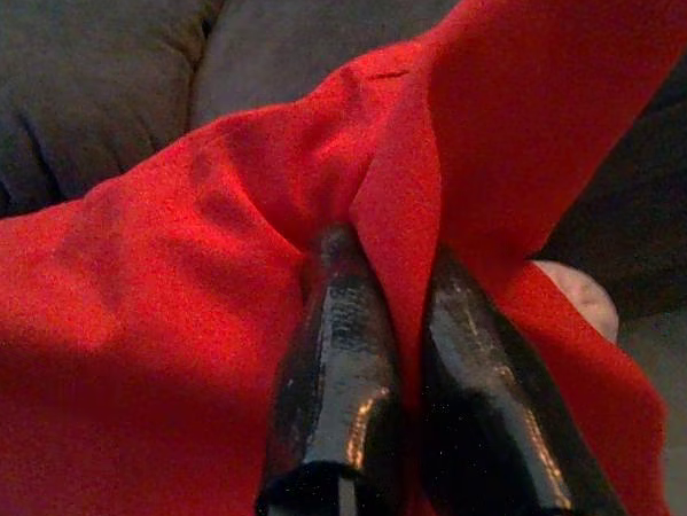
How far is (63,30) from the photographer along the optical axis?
0.270m

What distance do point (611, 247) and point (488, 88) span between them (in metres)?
0.267

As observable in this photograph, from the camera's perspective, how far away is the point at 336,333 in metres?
0.059

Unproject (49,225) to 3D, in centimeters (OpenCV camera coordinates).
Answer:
(-8.6, -1.0, 13.5)

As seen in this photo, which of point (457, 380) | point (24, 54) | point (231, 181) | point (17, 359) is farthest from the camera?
point (24, 54)

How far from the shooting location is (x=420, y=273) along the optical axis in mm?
66

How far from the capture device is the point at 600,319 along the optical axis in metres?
0.261

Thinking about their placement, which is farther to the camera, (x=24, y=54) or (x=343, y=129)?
(x=24, y=54)

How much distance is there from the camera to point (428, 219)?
0.224ft

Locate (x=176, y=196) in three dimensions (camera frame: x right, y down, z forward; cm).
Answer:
(-4.3, -1.6, 11.8)

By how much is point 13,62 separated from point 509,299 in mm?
276

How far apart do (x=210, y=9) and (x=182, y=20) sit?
5.3 centimetres

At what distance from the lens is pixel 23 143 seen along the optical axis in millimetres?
235

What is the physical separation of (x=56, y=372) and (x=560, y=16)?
0.364 feet

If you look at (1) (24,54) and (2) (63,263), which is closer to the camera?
(2) (63,263)

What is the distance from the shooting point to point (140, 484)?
0.094 meters

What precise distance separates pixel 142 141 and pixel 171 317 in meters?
0.216

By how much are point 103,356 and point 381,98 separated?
81mm

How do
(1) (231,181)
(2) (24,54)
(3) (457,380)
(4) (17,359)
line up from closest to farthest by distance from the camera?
1. (3) (457,380)
2. (4) (17,359)
3. (1) (231,181)
4. (2) (24,54)

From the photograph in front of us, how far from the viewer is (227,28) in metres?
0.373

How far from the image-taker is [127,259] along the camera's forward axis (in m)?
0.105

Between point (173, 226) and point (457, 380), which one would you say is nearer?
point (457, 380)

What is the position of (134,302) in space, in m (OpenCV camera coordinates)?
(-0.043, 0.009, 0.096)
